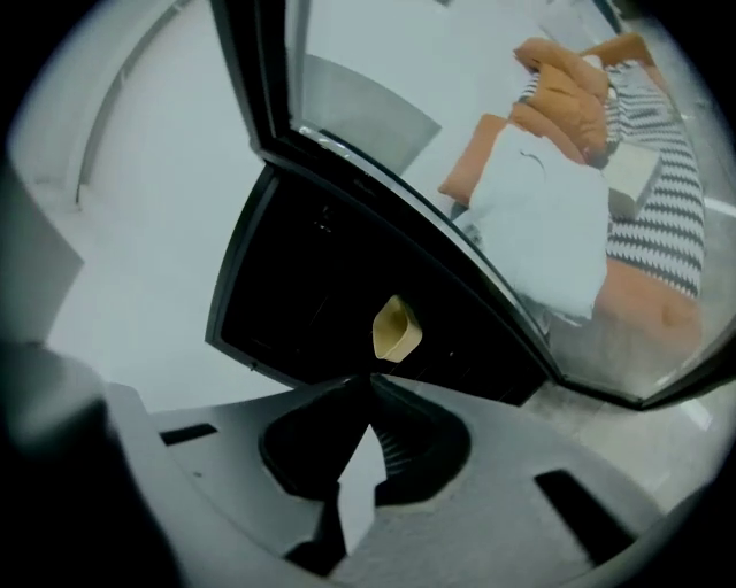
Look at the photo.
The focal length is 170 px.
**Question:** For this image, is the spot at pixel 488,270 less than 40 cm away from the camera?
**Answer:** yes

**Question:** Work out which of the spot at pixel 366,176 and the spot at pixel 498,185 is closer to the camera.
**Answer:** the spot at pixel 366,176

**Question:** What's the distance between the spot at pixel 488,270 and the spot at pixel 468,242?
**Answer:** 5.1 cm

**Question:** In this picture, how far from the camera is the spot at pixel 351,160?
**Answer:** 14.4 cm

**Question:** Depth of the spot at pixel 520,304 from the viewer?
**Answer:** 23.6 cm

